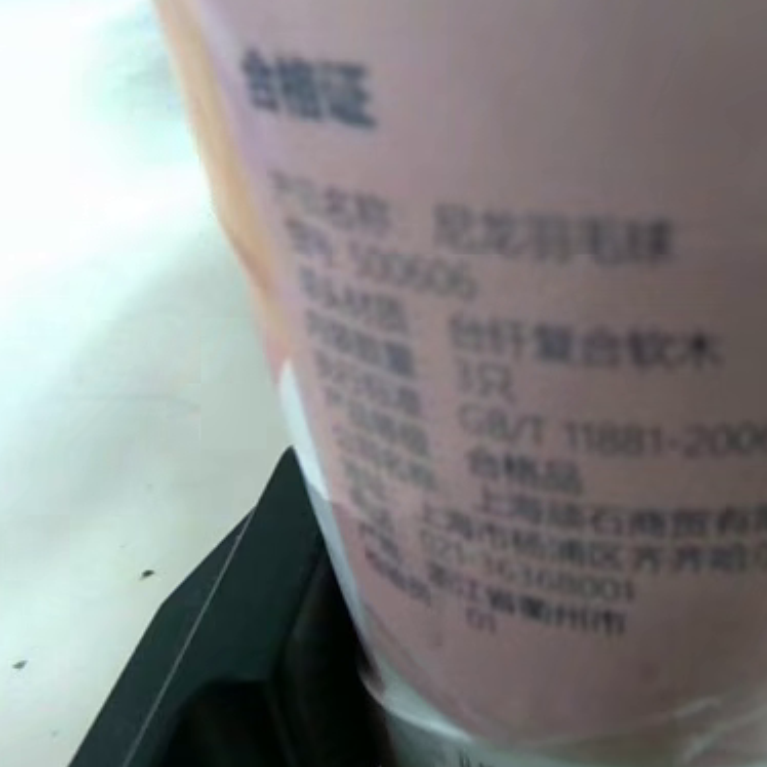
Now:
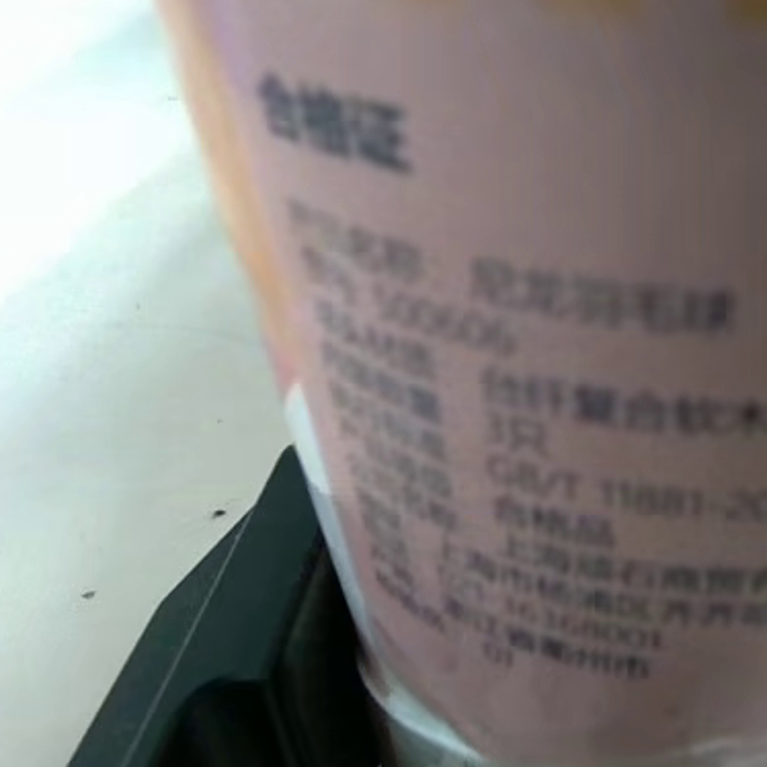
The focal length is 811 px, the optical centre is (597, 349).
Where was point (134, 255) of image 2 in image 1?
[132, 321]
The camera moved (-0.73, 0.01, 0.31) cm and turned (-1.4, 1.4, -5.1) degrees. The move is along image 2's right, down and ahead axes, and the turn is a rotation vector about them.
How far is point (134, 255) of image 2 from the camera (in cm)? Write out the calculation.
In image 1: (132, 321)
Lens distortion: small
Without the rotation = (132, 321) rotated by (1.4, -1.4, 5.1) degrees = (110, 258)
Shift in x = 110 − 134 = -24 px
Pixels from centre = 110 − 597 = -487 px
Depth = (focal length × move right − pixels from centre × move ahead) ÷ shift = (811 × (-0.73) − (-487) × 0.31) ÷ (-24) = (-592.03 − (-150.97)) ÷ (-24) = -441.06 ÷ (-24) = 18.4 cm
